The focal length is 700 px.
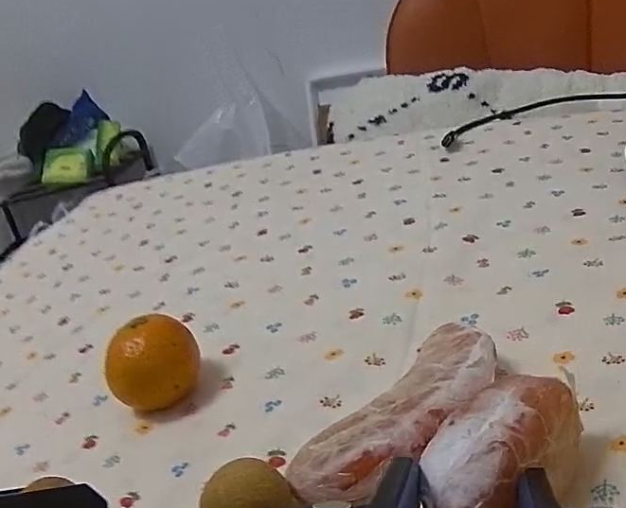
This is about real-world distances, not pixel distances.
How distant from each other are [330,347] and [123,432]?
0.091 m

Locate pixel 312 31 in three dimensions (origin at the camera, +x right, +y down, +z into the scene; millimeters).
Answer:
(-19, -551, 1709)

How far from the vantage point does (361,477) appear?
194 millimetres

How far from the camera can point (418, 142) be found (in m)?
0.485

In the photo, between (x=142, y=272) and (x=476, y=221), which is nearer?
(x=476, y=221)

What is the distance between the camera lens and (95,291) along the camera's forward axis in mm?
403

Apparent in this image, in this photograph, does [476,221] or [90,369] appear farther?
[476,221]

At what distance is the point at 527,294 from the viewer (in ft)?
0.909

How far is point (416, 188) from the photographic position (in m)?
0.410

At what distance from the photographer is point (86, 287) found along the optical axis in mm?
414

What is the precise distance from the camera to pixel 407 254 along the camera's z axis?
339 millimetres

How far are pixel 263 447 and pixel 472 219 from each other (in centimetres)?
17.1

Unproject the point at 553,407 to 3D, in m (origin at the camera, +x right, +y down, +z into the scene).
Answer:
(0.051, 0.033, 0.143)

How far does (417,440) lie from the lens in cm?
19.5

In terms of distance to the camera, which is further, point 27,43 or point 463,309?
point 27,43

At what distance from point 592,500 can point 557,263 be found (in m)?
0.135

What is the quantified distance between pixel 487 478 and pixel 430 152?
352mm

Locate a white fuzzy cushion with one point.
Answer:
[520,92]
